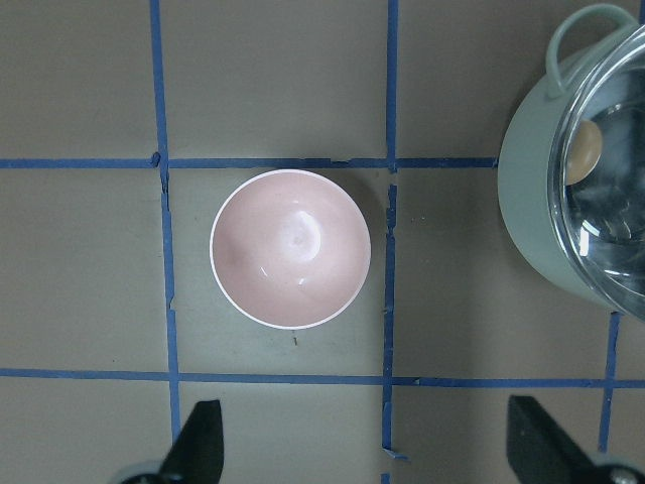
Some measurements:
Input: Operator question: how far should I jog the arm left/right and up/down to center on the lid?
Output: Just 243mm right and 102mm up.
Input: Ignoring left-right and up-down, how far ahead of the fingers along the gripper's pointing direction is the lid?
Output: 289mm ahead.
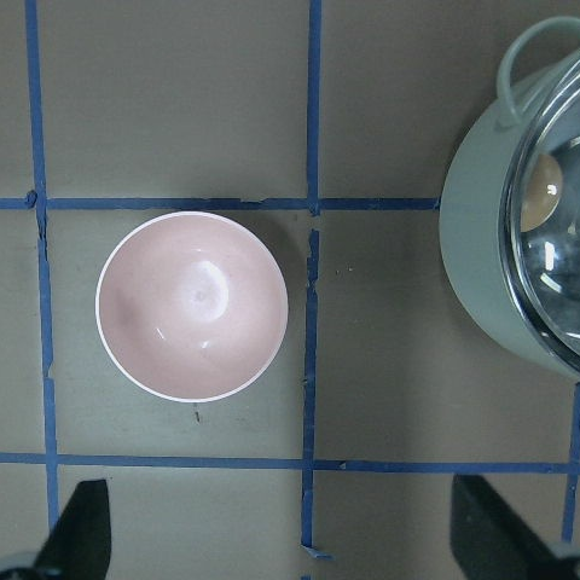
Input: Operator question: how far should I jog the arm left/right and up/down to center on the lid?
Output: Just 246mm right and 65mm up.
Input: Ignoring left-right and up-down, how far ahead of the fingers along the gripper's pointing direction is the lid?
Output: 290mm ahead.
